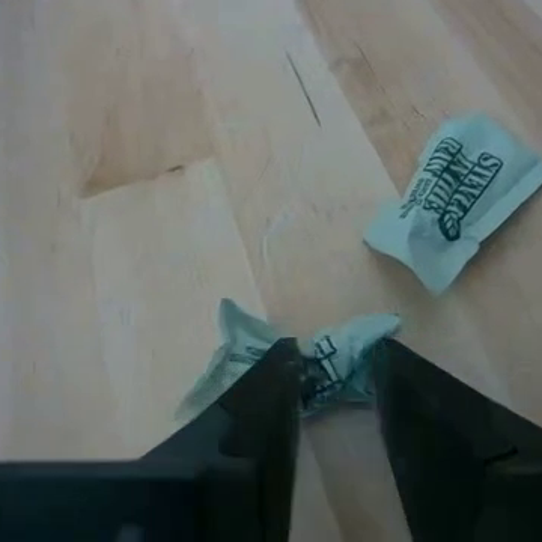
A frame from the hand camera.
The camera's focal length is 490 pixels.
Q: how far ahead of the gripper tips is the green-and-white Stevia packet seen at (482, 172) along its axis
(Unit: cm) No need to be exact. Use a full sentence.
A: Looking down the gripper's axis, the fingertips are behind the green-and-white Stevia packet seen at (482, 172) by 4 centimeters.
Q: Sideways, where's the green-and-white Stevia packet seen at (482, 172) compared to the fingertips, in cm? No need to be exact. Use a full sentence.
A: The lateral offset of the green-and-white Stevia packet seen at (482, 172) from the gripper fingertips is 4 centimeters right.
